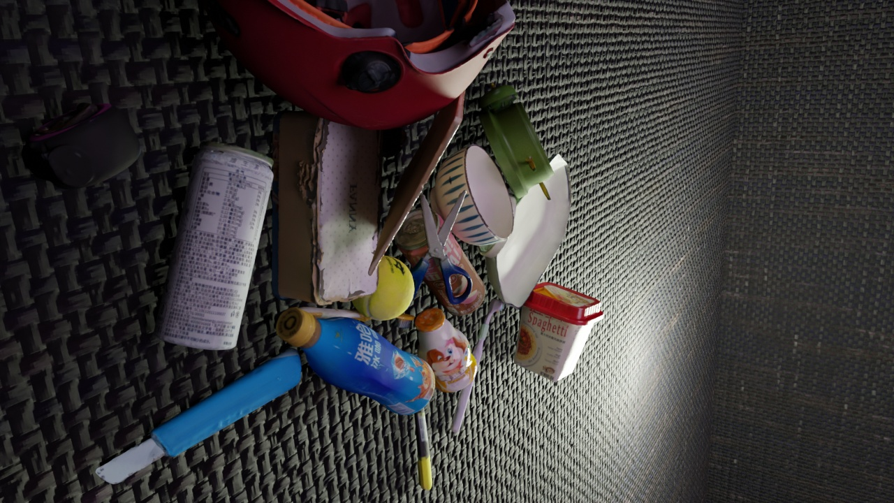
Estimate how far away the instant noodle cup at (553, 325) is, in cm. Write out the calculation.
Endpoints: (572, 290), (534, 372)
True size ~ 14.0 cm
Size in pixels = sqrt((572 - 534)**2 + (372 - 290)**2) = 90 px
Focal length ~ 640 px
Distance = focal length * true size / size in pixels = 640 * 14.0 / 90 = 99.6 cm
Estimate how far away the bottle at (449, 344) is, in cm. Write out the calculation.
Endpoints: (422, 312), (466, 387)
True size ~ 10.3 cm
Size in pixels = sqrt((466 - 422)**2 + (387 - 312)**2) = 87 px
Distance = focal length * true size / size in pixels = 640 * 10.3 / 87 = 75.8 cm
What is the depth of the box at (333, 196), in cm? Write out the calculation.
Endpoints: (327, 120), (325, 305)
True size ~ 16.5 cm
Size in pixels = sqrt((327 - 325)**2 + (305 - 120)**2) = 185 px
Distance = focal length * true size / size in pixels = 640 * 16.5 / 185 = 57.1 cm
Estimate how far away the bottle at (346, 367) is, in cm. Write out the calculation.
Endpoints: (278, 317), (433, 395)
True size ~ 16.9 cm
Size in pixels = sqrt((433 - 278)**2 + (395 - 317)**2) = 174 px
Distance = focal length * true size / size in pixels = 640 * 16.9 / 174 = 62.2 cm
